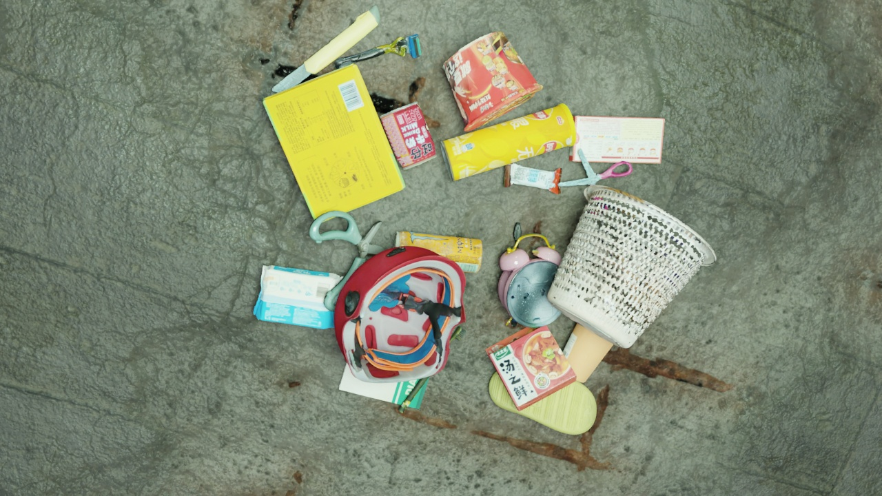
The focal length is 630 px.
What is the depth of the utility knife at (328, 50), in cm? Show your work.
Opposite edges: (275, 92), (378, 7)
Physical size parallel to the image plane ≈ 21.2 cm
Apparent size = sqrt((378 - 275)^2 + (92 - 7)^2) = 134 px
Distance from the camera = focal length * physical size / apparent size = 630 * 21.2 / 134 = 99.7 cm
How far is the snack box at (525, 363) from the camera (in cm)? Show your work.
Opposite edges: (514, 333), (547, 396)
Physical size parallel to the image plane ≈ 12.1 cm
Apparent size = sqrt((547 - 514)^2 + (396 - 333)^2) = 71 px
Distance from the camera = focal length * physical size / apparent size = 630 * 12.1 / 71 = 107.4 cm
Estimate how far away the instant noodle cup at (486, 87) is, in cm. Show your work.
Opposite edges: (464, 130), (540, 85)
Physical size parallel to the image plane ≈ 13.9 cm
Apparent size = sqrt((540 - 464)^2 + (130 - 85)^2) = 88 px
Distance from the camera = focal length * physical size / apparent size = 630 * 13.9 / 88 = 99.5 cm
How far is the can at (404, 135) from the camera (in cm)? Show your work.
Opposite edges: (398, 108), (420, 164)
Physical size parallel to the image plane ≈ 9.7 cm
Apparent size = sqrt((420 - 398)^2 + (164 - 108)^2) = 60 px
Distance from the camera = focal length * physical size / apparent size = 630 * 9.7 / 60 = 101.8 cm
